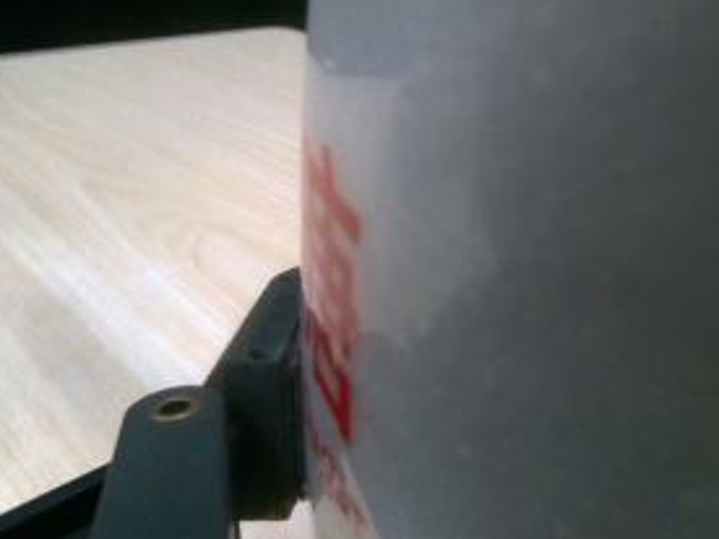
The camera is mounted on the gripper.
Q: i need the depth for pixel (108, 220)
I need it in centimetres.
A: Roughly 29 centimetres.
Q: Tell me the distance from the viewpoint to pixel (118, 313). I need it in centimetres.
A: 22 centimetres from the camera.
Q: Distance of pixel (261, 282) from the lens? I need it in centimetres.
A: Pixel (261, 282) sits about 24 centimetres away.
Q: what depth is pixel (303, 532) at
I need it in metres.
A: About 0.15 metres from the camera.
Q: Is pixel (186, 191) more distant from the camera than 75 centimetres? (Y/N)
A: N.
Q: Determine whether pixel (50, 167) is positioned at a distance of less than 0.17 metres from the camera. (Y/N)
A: N.
